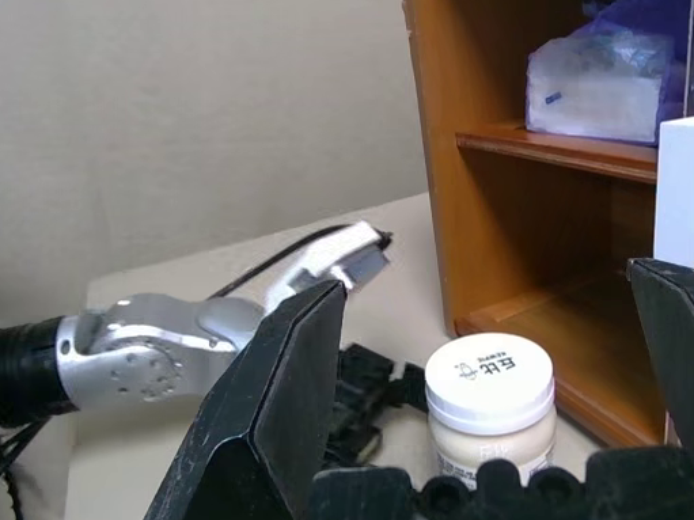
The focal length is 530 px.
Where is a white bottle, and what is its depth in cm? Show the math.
Location: (488, 379)
Edges: (429, 414), (552, 405)
Size in pixels = sqrt((552 - 429)^2 + (414 - 405)^2) = 123 px
Actual size: about 4.9 cm
Distance = focal length * actual size / size in pixels = 530 * 4.9 / 123 = 21.1 cm
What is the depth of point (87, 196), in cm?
89.4
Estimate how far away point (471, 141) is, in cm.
34.4
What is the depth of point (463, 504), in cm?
6.1
